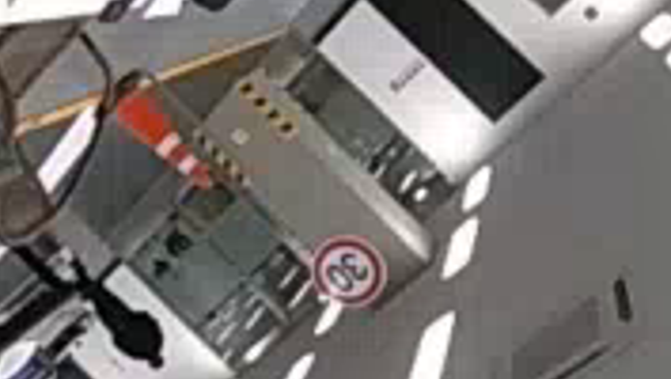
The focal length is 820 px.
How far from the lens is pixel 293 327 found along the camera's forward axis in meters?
8.39

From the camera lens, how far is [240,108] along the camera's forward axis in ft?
23.37

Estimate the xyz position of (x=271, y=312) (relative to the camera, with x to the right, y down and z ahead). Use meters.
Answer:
(-0.655, 1.233, 8.195)

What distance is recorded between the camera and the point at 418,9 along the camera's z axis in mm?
8184

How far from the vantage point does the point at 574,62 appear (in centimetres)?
815.6

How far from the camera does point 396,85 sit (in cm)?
827.5

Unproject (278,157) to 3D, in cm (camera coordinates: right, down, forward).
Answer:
(-51.7, -27.7, 725.3)

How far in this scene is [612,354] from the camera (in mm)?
3753

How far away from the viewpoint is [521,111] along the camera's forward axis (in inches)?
329.57

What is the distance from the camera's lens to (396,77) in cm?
827.0

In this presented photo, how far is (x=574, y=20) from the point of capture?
8085 millimetres
